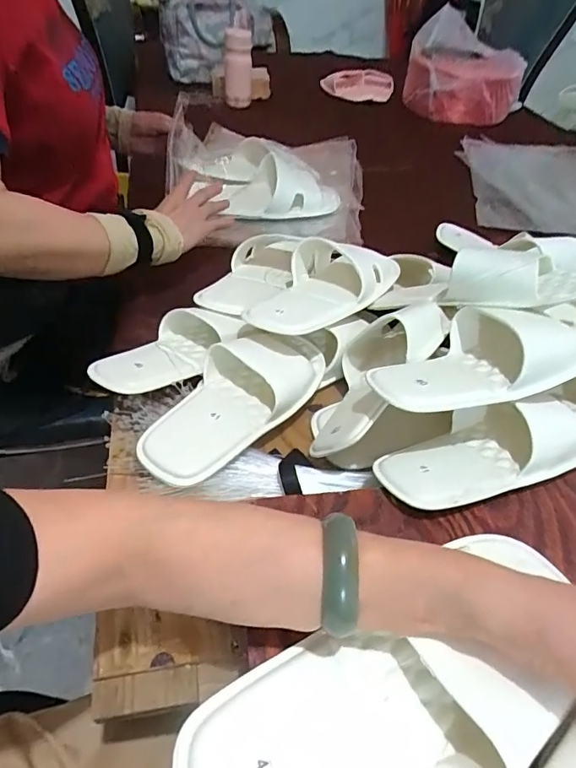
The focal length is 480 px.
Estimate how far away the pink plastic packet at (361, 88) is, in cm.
152.2
